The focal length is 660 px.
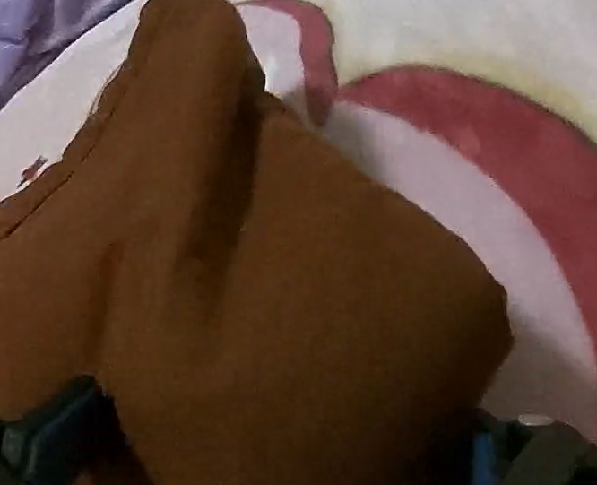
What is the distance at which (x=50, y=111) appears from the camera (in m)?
0.428

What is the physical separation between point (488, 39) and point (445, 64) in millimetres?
18

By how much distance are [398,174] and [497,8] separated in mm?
85

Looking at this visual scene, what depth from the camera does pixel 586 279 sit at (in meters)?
0.148

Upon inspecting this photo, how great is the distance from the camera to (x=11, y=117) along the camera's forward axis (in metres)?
0.478

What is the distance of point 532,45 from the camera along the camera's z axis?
21.0cm

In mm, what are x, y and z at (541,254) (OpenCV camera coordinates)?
(61, 3, 160)

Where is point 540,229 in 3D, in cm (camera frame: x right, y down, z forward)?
(6.3, -0.3, 16.5)

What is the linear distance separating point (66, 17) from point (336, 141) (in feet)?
1.252

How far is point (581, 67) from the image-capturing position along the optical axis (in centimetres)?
19.0

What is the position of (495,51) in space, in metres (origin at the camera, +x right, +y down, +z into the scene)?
(0.069, -0.066, 0.218)

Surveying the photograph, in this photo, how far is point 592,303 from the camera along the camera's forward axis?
14.4 cm

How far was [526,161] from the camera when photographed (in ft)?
0.589

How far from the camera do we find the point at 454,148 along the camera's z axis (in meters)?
0.199

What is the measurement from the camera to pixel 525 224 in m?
0.168

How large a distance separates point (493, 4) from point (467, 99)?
5.5 centimetres
